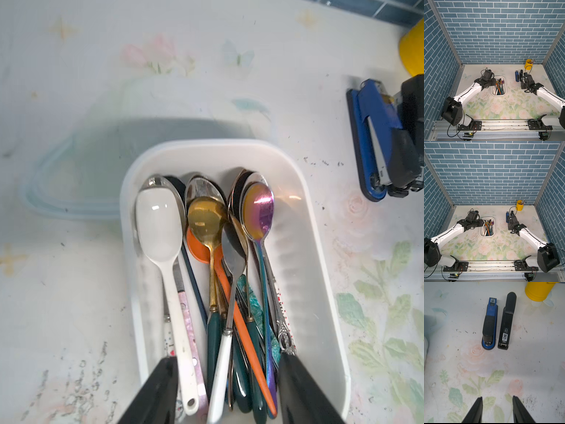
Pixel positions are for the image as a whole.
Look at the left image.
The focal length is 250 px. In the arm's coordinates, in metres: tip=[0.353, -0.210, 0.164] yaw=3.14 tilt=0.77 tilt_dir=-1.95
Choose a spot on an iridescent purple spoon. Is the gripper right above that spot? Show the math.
Iridescent purple spoon: at (259, 210)
Spot straight below the gripper: (177, 313)
Error right in the picture ≈ 0.076 m
Error up in the picture ≈ 0.092 m
Picture right, in the arm's axes = (cos(yaw), sin(yaw)) = (cos(3.14), sin(3.14)) = (-1.000, 0.002)
Picture up, in the arm's axes = (-sin(yaw), cos(yaw)) = (-0.002, -1.000)
Move = error right * picture right + error up * picture up = 0.076 * (-1.000, 0.002) + 0.092 * (-0.002, -1.000) = (-0.076, -0.092) m
New position = tip + move = (0.353, -0.210) + (-0.076, -0.092) = (0.277, -0.302) m
Distance to move = sqrt((-0.076)^2 + (-0.092)^2) = 0.119 m
Lined up (within 0.02 m)? 0.119 >= 0.02, so no
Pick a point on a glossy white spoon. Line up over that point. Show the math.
Glossy white spoon: at (159, 228)
Spot straight below the gripper: (177, 313)
Error right in the picture ≈ -0.021 m
Error up in the picture ≈ 0.068 m
Picture right, in the arm's axes = (cos(yaw), sin(yaw)) = (cos(3.14), sin(3.14)) = (-1.000, 0.002)
Picture up, in the arm's axes = (-sin(yaw), cos(yaw)) = (-0.002, -1.000)
Move = error right * picture right + error up * picture up = -0.021 * (-1.000, 0.002) + 0.068 * (-0.002, -1.000) = (0.021, -0.068) m
New position = tip + move = (0.353, -0.210) + (0.021, -0.068) = (0.374, -0.278) m
Distance to move = sqrt(0.021^2 + (-0.068)^2) = 0.071 m
Lined up before the move (within 0.02 m)? 0.071 >= 0.02, so no
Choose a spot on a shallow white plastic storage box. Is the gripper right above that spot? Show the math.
Shallow white plastic storage box: at (207, 145)
Spot straight below the gripper: (177, 313)
Error right in the picture ≈ 0.013 m
Error up in the picture ≈ 0.133 m
Picture right, in the arm's axes = (cos(yaw), sin(yaw)) = (cos(3.14), sin(3.14)) = (-1.000, 0.002)
Picture up, in the arm's axes = (-sin(yaw), cos(yaw)) = (-0.002, -1.000)
Move = error right * picture right + error up * picture up = 0.013 * (-1.000, 0.002) + 0.133 * (-0.002, -1.000) = (-0.013, -0.133) m
New position = tip + move = (0.353, -0.210) + (-0.013, -0.133) = (0.340, -0.343) m
Distance to move = sqrt((-0.013)^2 + (-0.133)^2) = 0.134 m
Lined up (within 0.02 m)? 0.134 >= 0.02, so no
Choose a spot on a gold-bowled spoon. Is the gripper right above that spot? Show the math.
Gold-bowled spoon: at (206, 218)
Spot straight below the gripper: (177, 313)
Error right in the picture ≈ 0.021 m
Error up in the picture ≈ 0.080 m
Picture right, in the arm's axes = (cos(yaw), sin(yaw)) = (cos(3.14), sin(3.14)) = (-1.000, 0.002)
Picture up, in the arm's axes = (-sin(yaw), cos(yaw)) = (-0.002, -1.000)
Move = error right * picture right + error up * picture up = 0.021 * (-1.000, 0.002) + 0.080 * (-0.002, -1.000) = (-0.021, -0.080) m
New position = tip + move = (0.353, -0.210) + (-0.021, -0.080) = (0.332, -0.290) m
Distance to move = sqrt((-0.021)^2 + (-0.080)^2) = 0.083 m
Lined up (within 0.02 m)? 0.083 >= 0.02, so no
